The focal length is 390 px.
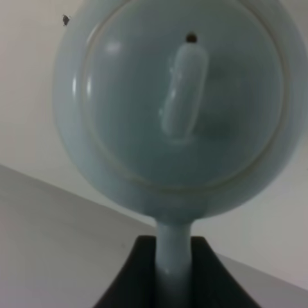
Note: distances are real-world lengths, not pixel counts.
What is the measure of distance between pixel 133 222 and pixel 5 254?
14.4cm

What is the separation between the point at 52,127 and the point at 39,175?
0.10 m

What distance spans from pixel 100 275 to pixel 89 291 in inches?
0.81

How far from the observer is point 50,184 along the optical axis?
44.9 centimetres

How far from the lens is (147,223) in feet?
1.52

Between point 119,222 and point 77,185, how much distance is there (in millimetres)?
69

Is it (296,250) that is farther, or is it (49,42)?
(296,250)

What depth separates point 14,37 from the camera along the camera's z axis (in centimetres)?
29.5

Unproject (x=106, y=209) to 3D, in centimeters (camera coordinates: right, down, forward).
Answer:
(-5.6, 6.6, 46.6)

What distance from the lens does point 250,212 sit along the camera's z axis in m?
0.35

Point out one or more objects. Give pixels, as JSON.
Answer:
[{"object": "knobbed lid", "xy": [184, 90]}]

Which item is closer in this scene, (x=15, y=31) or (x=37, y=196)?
(x=15, y=31)

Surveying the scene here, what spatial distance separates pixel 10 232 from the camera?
44.6 cm

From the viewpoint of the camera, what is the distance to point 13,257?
0.43 metres

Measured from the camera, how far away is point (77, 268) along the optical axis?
43.2 centimetres

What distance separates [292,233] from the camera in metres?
0.35

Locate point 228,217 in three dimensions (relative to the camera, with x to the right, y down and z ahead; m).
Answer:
(0.071, 0.060, 0.369)
